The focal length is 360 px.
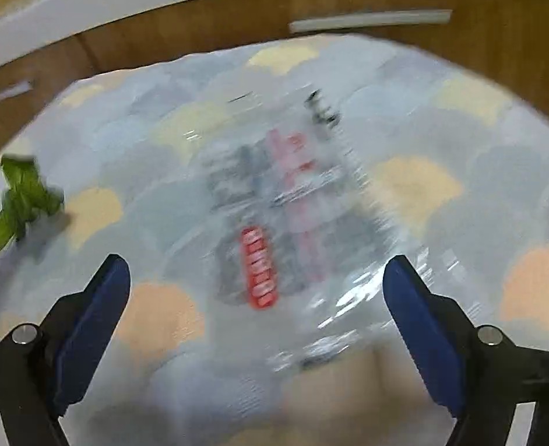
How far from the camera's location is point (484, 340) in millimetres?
72

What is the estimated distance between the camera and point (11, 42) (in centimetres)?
29.7

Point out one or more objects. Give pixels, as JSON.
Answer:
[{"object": "clear plastic wrapper", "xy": [290, 221]}]

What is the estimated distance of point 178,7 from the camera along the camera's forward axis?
274 millimetres

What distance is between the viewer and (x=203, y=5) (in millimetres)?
272

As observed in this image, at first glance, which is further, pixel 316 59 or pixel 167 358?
pixel 316 59

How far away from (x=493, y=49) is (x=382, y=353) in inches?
11.76

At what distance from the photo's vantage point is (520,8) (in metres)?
0.23

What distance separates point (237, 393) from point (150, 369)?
0.04 m

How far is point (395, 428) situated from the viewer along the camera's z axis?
125 millimetres

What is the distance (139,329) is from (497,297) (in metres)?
0.17

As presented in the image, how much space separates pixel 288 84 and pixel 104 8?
0.20 metres

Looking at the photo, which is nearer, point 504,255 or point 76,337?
point 76,337

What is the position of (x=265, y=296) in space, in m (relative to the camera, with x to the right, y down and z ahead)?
(-0.004, 0.035, 0.169)

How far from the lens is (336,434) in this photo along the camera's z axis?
129mm

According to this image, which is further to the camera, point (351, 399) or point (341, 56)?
point (341, 56)

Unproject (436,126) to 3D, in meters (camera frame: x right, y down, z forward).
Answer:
(0.099, -0.056, 0.198)

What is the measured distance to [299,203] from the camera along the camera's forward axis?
0.630 ft
